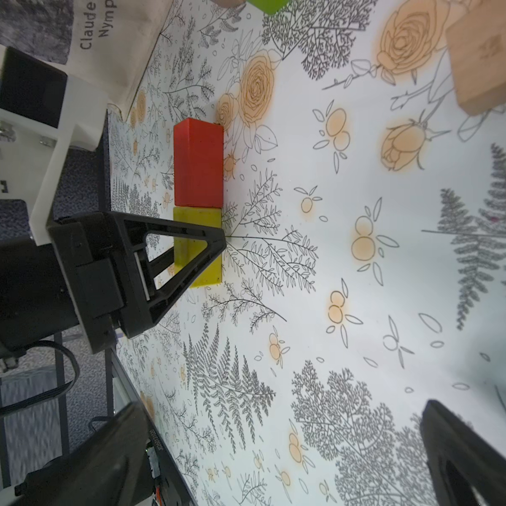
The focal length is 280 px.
How far apart sideways are the gripper tips and the red block at pixel (197, 135), and in what direction? (in cm)

6.2cm to the left

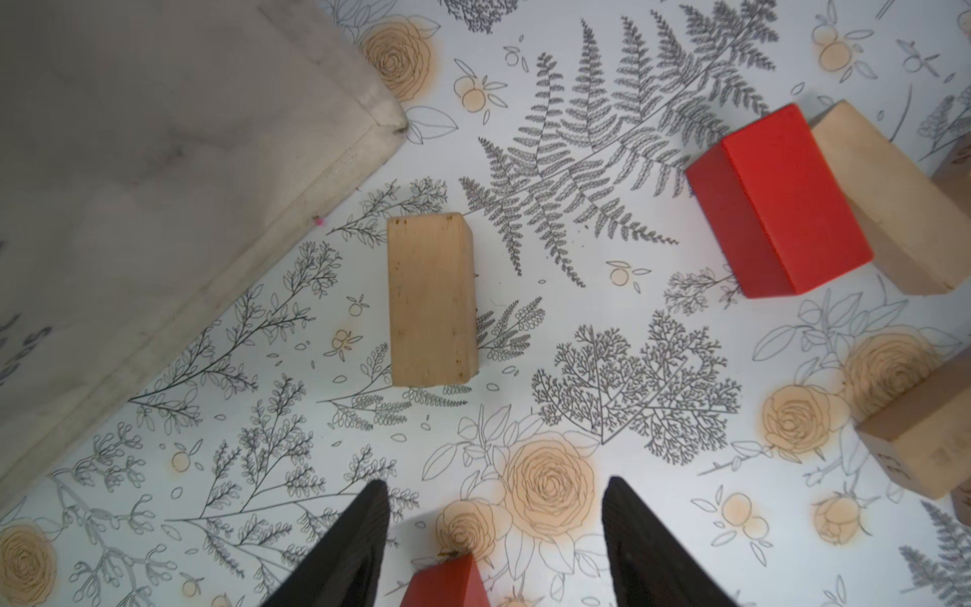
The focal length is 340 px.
How far apart sideways are the gripper tips and the red block at pixel (763, 184), and in what direction? (in cm)

9.6cm to the right

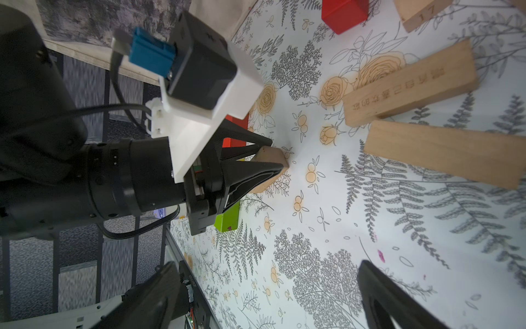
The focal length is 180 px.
How far apart sideways are the gripper tips and the green block at pixel (227, 220), and in what direction? (in cm)

6.3cm to the left

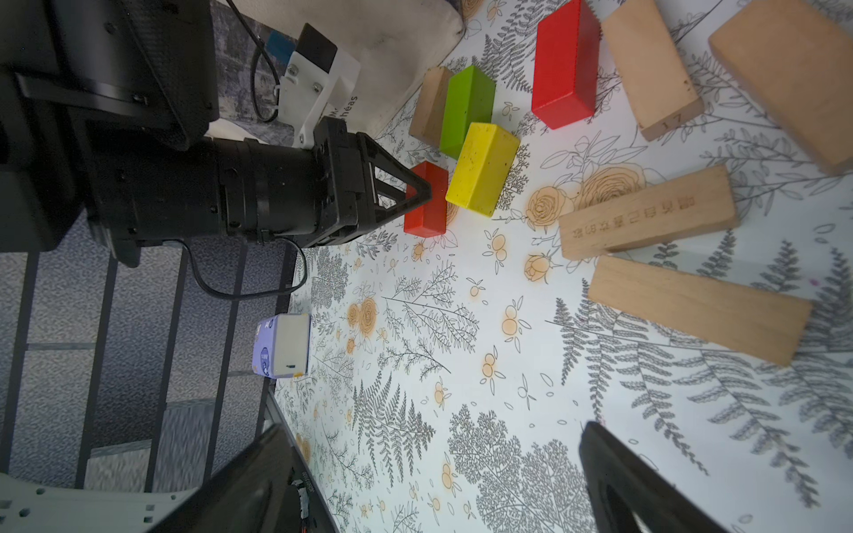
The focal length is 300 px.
How far apart sideways are the gripper tips and the green block at pixel (469, 104), and in what direction? (in cm)

2.9cm to the right

